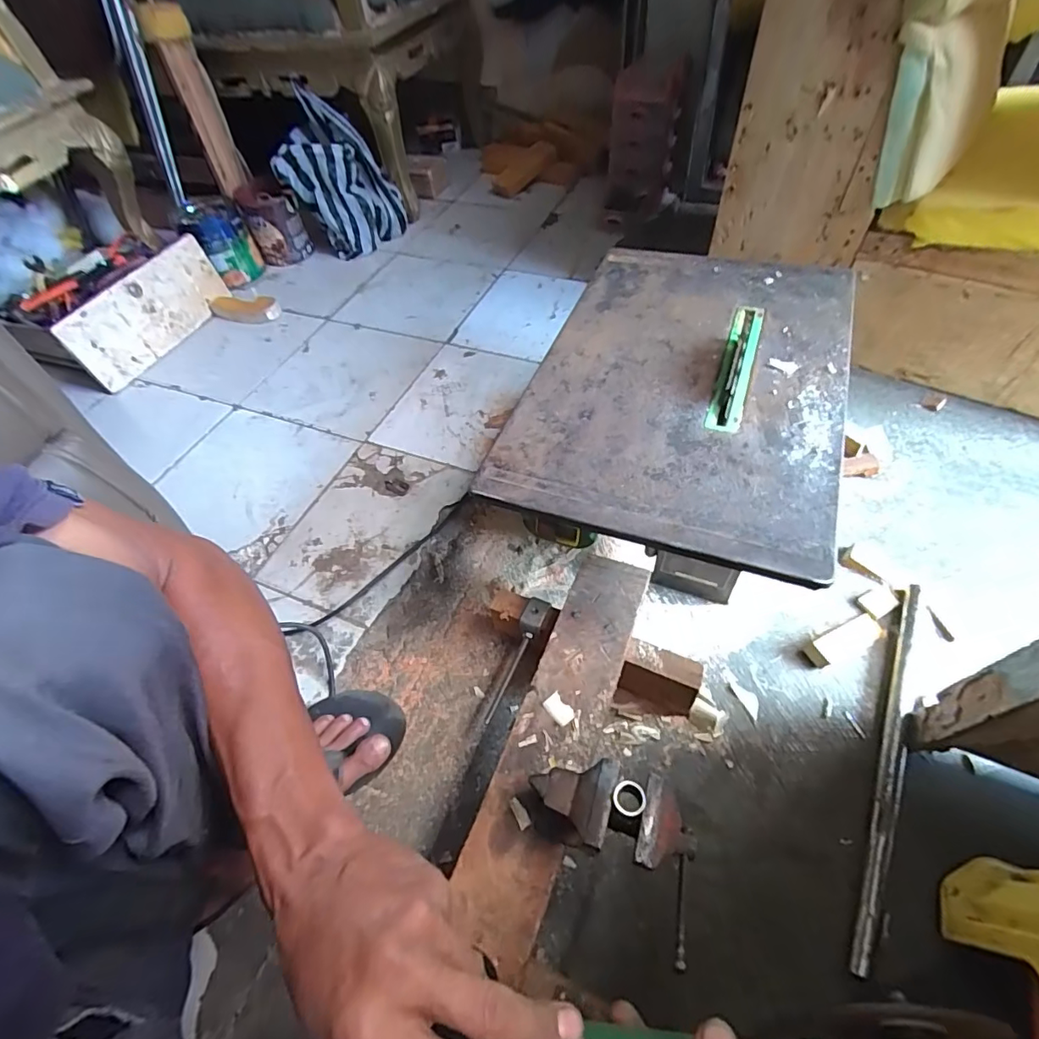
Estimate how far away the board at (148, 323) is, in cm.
103.9
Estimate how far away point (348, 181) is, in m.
1.121
